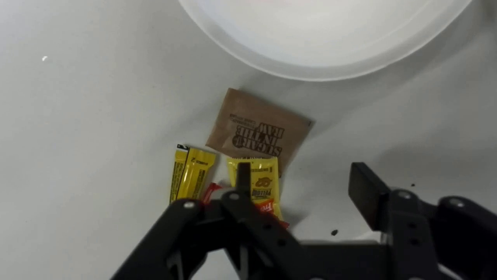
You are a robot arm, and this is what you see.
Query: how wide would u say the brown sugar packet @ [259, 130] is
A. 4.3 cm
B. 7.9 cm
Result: A
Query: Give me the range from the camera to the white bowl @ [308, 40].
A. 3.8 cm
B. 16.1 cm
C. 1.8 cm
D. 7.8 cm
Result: B
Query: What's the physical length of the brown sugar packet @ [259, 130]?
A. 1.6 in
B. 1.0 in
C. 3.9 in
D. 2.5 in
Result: D
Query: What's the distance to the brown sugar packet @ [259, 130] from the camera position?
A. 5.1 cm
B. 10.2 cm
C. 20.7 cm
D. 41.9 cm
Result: C
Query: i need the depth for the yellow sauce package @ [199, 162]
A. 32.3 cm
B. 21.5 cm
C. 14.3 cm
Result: B
